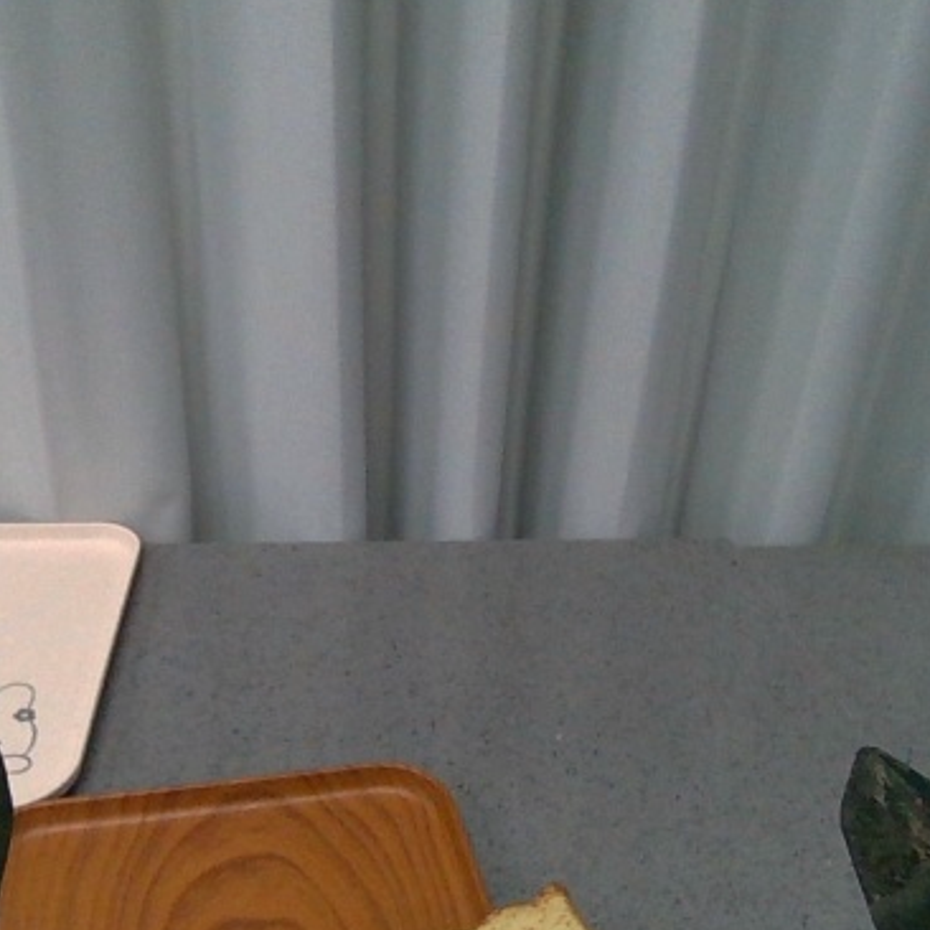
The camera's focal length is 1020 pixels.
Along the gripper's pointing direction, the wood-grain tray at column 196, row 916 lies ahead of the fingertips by 22.0 cm.
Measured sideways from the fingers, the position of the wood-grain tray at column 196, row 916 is 6.3 cm left.
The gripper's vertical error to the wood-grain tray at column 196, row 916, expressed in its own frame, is 28.5 cm down.
